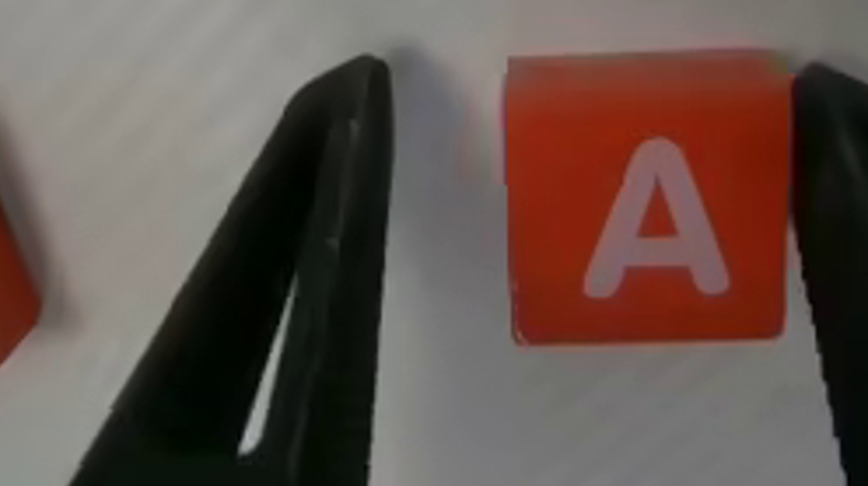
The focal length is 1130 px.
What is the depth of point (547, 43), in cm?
12.7
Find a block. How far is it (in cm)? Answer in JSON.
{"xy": [652, 197], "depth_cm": 11.8}
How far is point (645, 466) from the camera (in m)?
0.144
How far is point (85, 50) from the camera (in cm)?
13.0
